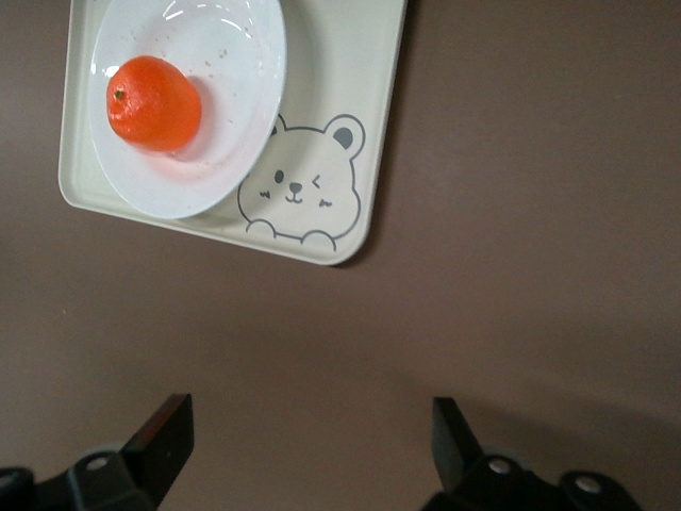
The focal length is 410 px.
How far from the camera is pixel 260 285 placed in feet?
1.15

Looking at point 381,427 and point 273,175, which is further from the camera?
point 273,175

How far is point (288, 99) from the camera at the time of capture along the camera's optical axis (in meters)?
0.33

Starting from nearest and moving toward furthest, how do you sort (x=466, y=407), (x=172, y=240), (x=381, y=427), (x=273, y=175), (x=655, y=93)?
(x=655, y=93), (x=466, y=407), (x=381, y=427), (x=273, y=175), (x=172, y=240)

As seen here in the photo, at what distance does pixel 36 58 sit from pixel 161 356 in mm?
391

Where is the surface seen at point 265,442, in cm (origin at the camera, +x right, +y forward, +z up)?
(-6.7, 35.1, -15.8)

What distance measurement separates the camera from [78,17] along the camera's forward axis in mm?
438

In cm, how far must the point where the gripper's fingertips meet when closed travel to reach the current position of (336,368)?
15.7

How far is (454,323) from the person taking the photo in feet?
0.91

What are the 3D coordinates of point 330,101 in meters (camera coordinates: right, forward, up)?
(-0.010, 0.310, 0.117)

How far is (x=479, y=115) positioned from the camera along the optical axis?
0.27 m

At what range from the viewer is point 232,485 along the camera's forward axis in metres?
0.37

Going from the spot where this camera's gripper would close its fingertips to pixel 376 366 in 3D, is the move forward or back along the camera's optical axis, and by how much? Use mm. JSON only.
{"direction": "forward", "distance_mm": 139}

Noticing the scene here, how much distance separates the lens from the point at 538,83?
249mm

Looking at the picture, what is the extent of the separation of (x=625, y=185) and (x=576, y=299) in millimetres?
70

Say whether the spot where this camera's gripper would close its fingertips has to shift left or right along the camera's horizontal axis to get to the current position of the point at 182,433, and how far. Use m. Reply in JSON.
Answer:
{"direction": "left", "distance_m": 0.045}

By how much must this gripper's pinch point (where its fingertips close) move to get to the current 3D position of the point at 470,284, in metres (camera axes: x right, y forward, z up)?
(0.095, 0.107, 0.042)

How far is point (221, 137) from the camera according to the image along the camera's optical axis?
36.0 centimetres

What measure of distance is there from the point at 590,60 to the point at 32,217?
59.4 cm

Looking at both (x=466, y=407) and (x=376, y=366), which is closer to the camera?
(x=466, y=407)

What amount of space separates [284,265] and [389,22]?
0.20 meters

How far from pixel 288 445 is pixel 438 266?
0.20 meters

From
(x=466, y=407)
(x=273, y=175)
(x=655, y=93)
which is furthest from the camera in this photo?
(x=273, y=175)

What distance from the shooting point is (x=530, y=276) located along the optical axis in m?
0.26

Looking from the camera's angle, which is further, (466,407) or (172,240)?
(172,240)

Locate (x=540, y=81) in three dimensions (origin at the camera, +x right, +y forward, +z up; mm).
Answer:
(120, 248, 107)

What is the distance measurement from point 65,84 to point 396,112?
15.95 inches
